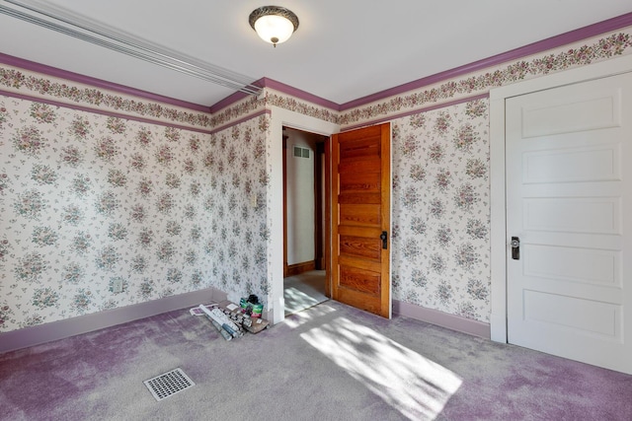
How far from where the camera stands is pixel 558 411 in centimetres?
173

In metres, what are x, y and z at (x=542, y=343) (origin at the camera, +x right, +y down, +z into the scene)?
(1.90, 1.12, 2.37)

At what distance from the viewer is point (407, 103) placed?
311 centimetres

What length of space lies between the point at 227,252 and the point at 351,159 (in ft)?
6.40

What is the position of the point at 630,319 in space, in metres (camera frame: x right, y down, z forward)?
(2.27, 0.79, 2.04)

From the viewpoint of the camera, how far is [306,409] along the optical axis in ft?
5.79

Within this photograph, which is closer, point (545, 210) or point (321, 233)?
point (545, 210)

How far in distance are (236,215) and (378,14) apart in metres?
2.49

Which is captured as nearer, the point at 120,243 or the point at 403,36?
the point at 403,36

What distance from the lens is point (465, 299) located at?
275 cm

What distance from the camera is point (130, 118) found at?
313 centimetres

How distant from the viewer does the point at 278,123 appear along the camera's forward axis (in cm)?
307

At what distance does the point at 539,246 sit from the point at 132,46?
3751 millimetres

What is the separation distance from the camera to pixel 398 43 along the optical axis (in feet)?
7.61

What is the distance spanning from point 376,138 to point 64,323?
12.0ft

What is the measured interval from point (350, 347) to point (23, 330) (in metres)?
2.93

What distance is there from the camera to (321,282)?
179 inches

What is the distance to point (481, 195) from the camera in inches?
104

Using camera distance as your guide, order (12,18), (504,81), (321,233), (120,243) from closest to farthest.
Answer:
(12,18) → (504,81) → (120,243) → (321,233)

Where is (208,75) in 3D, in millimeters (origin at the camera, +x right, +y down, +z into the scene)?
(-1065, -1345, 2805)

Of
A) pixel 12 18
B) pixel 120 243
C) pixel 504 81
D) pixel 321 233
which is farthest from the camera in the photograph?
pixel 321 233

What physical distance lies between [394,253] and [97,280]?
3.20 metres

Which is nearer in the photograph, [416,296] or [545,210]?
[545,210]
